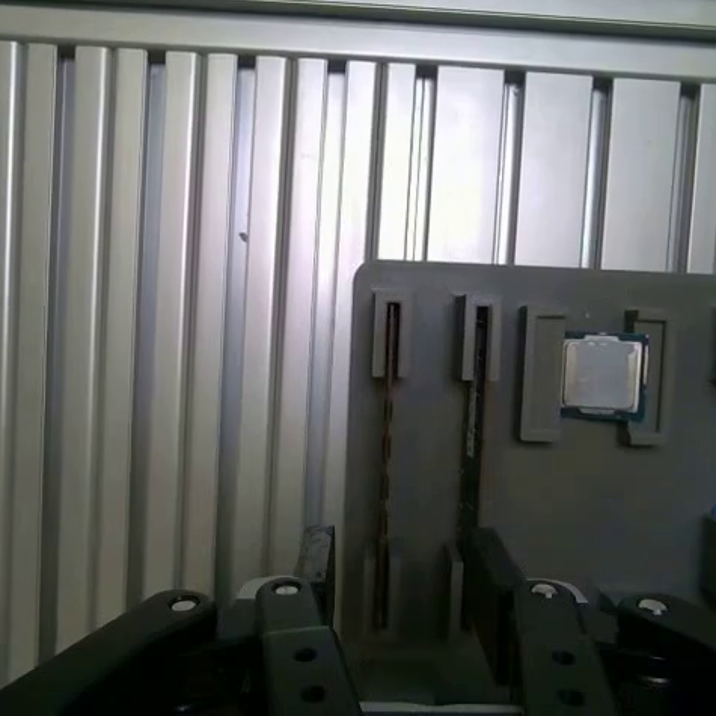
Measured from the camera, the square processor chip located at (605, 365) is 10 inches away.
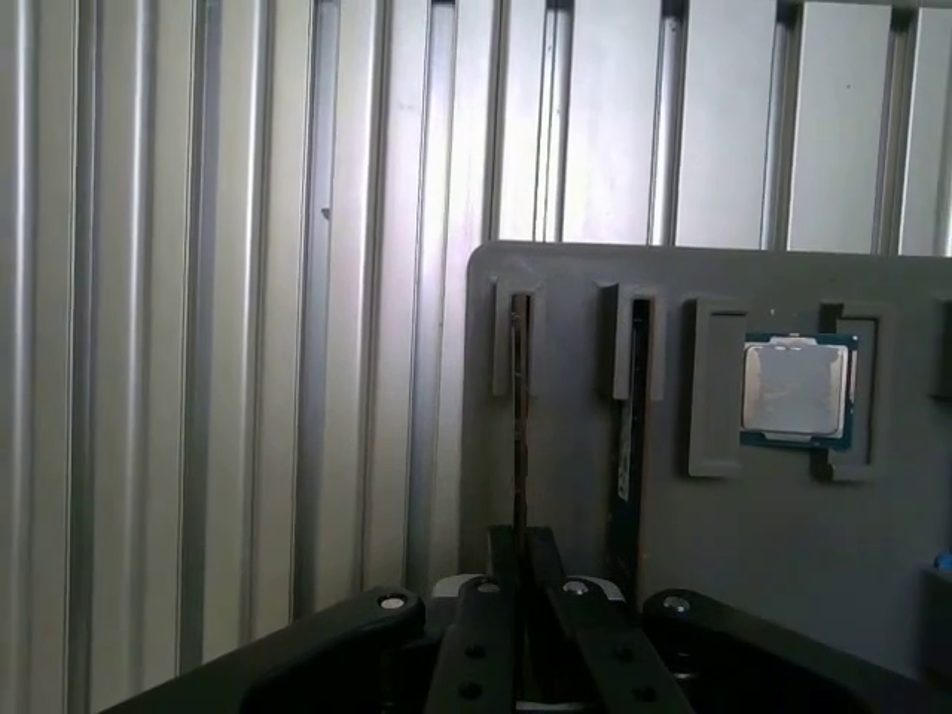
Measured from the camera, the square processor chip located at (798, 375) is 7 inches away.
